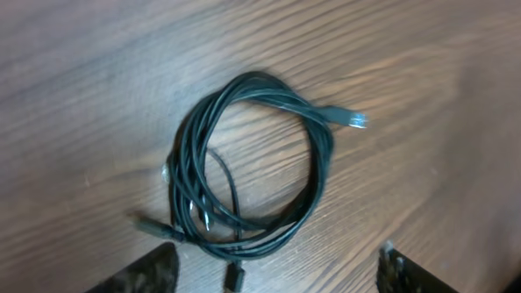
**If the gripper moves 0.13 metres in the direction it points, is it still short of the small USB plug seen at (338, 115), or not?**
yep

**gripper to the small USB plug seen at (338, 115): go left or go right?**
right

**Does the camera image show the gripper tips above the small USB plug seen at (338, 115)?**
nope

